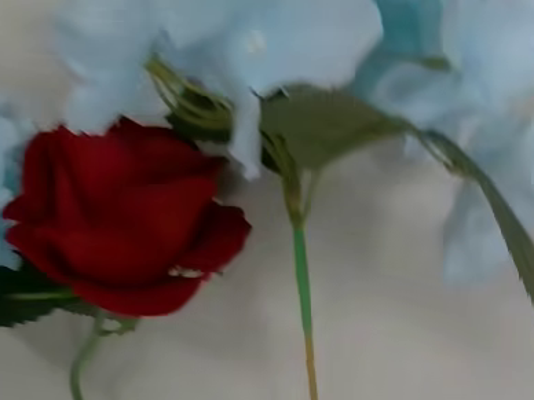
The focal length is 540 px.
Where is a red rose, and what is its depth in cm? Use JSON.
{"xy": [128, 219], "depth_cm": 18.8}
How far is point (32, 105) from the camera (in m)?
0.26
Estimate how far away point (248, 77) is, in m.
0.12
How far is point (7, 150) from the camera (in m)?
0.23
